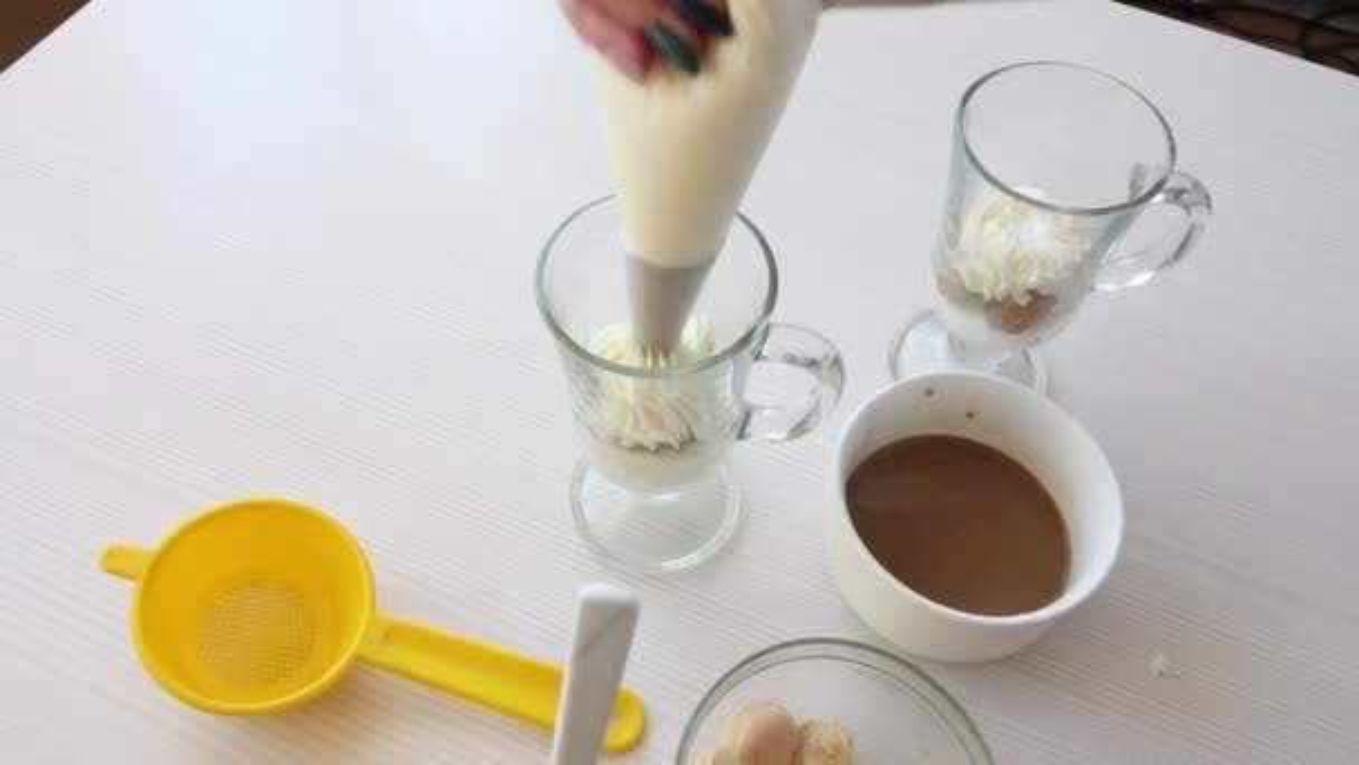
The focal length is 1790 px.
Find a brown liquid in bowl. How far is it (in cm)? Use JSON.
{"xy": [962, 524], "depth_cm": 62.1}
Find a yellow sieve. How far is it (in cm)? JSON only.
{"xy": [307, 620], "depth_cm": 62.3}
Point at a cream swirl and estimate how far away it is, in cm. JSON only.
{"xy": [656, 397], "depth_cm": 60.1}
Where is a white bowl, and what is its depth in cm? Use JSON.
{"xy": [1013, 439], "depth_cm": 63.6}
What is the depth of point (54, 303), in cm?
69.5
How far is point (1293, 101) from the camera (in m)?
0.792
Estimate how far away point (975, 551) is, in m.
0.615
